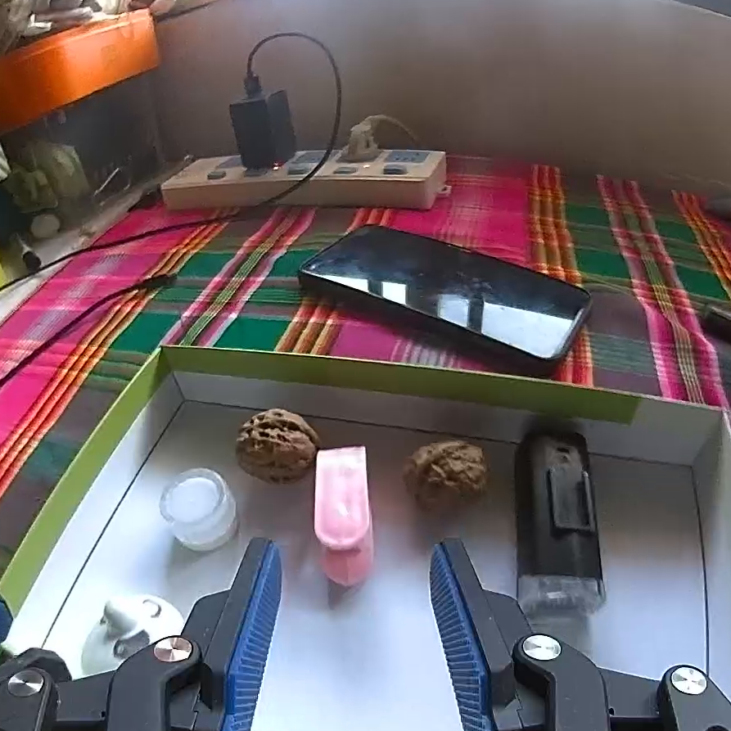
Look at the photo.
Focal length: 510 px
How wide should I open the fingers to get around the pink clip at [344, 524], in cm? Maybe 1.8 centimeters.
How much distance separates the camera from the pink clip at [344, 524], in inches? Somewhere near 6.1 inches.
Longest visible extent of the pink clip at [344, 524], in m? It's about 0.050 meters long.
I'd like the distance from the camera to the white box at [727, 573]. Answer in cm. I'd estimate 12.9 centimeters.
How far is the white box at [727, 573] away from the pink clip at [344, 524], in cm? That's roughly 13.2 centimeters.
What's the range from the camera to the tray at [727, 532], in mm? I'd say 135 millimeters.
